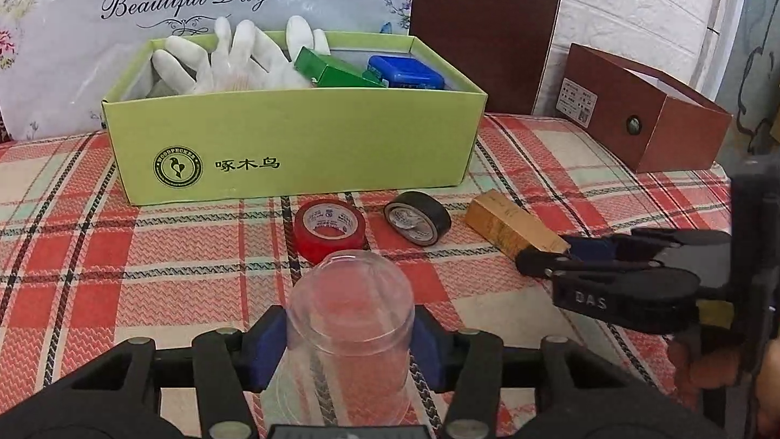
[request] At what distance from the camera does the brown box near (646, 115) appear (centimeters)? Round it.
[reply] Around 37 centimeters.
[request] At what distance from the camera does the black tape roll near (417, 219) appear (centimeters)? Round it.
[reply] Around 27 centimeters.
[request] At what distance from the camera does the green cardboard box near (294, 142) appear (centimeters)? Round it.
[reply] Around 27 centimeters.
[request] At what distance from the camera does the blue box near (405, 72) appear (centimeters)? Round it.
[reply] Around 33 centimeters.
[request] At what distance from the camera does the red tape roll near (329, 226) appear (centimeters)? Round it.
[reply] Around 26 centimeters.
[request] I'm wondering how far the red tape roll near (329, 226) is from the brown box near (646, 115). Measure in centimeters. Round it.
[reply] I get 40 centimeters.
